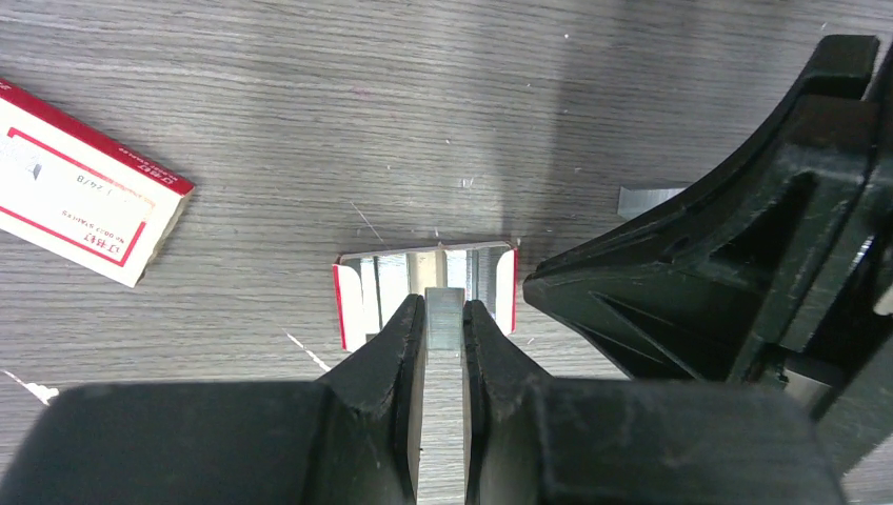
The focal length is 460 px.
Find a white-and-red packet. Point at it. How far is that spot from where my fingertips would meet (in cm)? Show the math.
Where the fingertips would meet: at (438, 310), depth ≈ 14.9 cm
White-and-red packet: at (91, 200), depth ≈ 14.3 cm
Forward = object depth − fingertip depth = 14.3 − 14.9 = -0.6 cm
Right of the fingertips ≈ -11.0 cm
Down from the fingertips ≈ -3.5 cm
Straight-line distance = √(forward² + right² + down²) = √((-0.6)² + (-11.0)² + (-3.5)²) = 11.6 cm
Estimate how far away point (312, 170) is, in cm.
16.4
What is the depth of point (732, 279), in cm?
10.3
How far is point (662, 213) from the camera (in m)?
0.135
